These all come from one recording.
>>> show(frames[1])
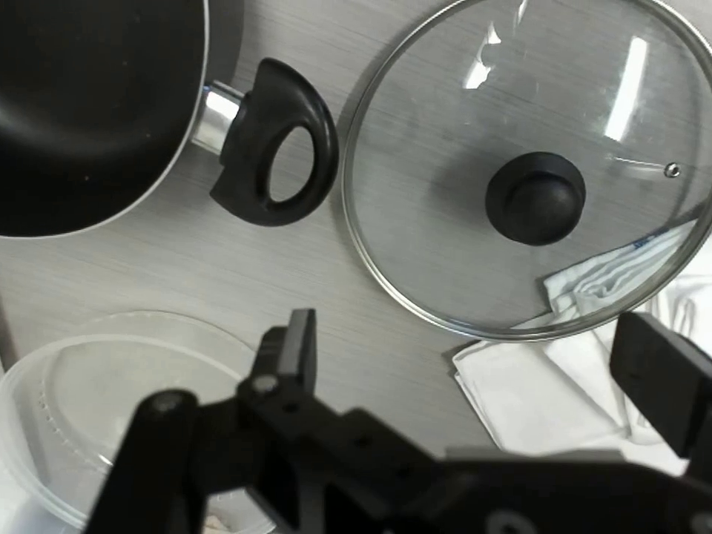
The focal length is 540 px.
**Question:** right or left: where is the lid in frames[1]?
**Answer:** Left

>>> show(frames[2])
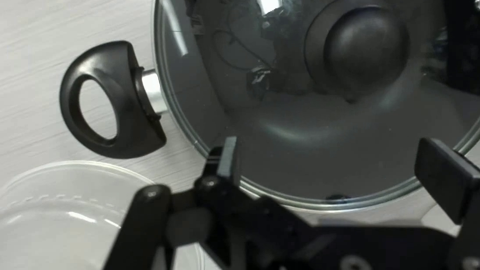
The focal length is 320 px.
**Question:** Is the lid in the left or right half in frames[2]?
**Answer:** Right

